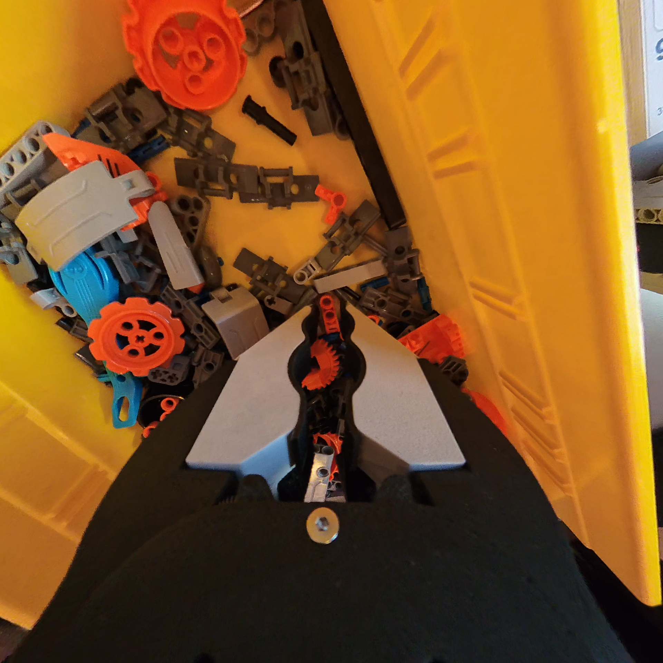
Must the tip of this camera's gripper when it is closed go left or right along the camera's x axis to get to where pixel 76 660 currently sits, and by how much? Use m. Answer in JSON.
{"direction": "left", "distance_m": 0.033}

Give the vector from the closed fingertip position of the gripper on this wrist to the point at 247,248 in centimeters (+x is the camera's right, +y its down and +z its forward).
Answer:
(-4.3, -2.9, -0.8)

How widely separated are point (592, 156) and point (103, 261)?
0.173 meters

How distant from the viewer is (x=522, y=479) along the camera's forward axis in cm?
6.1

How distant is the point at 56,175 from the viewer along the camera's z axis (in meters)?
0.121

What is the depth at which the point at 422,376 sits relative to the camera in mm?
88

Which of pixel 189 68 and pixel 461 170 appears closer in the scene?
pixel 461 170

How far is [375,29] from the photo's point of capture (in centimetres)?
8.0

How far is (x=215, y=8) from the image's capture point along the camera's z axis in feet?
0.295

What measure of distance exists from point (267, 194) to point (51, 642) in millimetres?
141

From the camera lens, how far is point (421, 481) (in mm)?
61

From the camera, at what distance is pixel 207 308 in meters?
0.137

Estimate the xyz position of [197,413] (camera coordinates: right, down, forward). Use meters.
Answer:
(-0.037, 0.022, 0.076)

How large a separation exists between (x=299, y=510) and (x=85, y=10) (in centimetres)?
15.0

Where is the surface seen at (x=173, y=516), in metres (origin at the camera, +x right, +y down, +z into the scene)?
(-0.031, 0.037, 0.055)

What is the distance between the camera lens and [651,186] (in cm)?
12.6

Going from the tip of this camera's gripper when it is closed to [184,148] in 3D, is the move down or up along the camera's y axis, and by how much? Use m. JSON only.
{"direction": "up", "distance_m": 0.067}

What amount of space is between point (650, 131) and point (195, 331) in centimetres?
23.7

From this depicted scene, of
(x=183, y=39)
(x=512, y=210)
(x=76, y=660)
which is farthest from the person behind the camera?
(x=183, y=39)

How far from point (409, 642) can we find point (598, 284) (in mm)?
71

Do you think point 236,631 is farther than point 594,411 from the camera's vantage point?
No

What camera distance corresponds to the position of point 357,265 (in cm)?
14.5

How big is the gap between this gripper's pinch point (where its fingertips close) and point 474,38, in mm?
111

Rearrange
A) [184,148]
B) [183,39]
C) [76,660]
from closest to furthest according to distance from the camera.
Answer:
[76,660] < [183,39] < [184,148]

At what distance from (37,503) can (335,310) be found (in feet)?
0.507

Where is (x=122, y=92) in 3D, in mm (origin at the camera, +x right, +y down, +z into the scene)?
(-83, -95, 110)

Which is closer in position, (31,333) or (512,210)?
(512,210)
